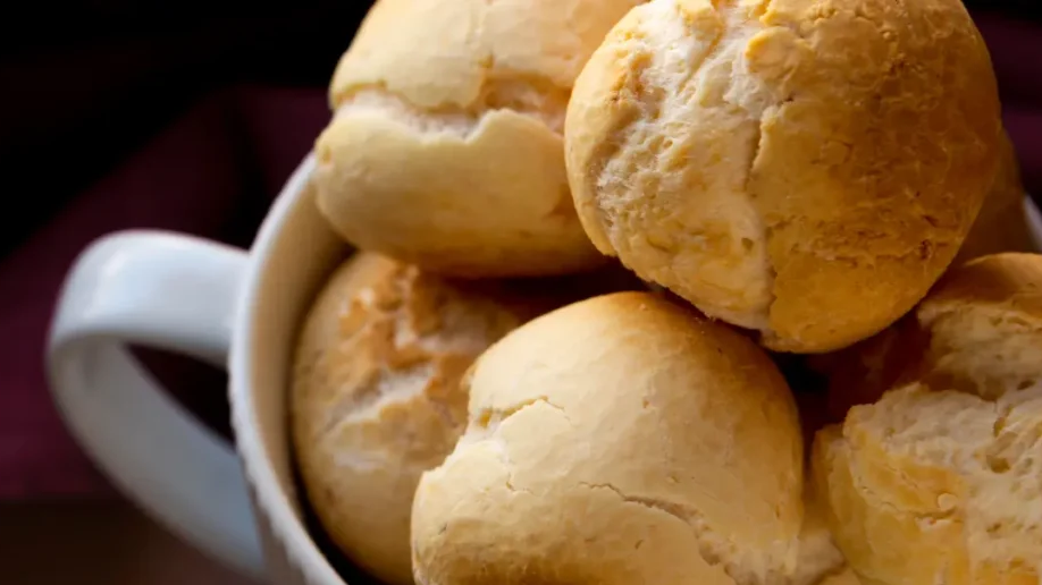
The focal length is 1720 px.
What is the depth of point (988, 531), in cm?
18.6
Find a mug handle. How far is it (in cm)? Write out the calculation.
Position in the image: (127, 393)
Opposite edges: (118, 234), (213, 557)
Apparent size = √((213 - 118)² + (557 - 234)²) = 337 px
Real size ≈ 5.0 cm
Distance from the camera = focal length · real size / apparent size = 1720 · 5.0 / 337 = 25.5 cm
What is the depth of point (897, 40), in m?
0.185
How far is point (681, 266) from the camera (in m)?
0.187
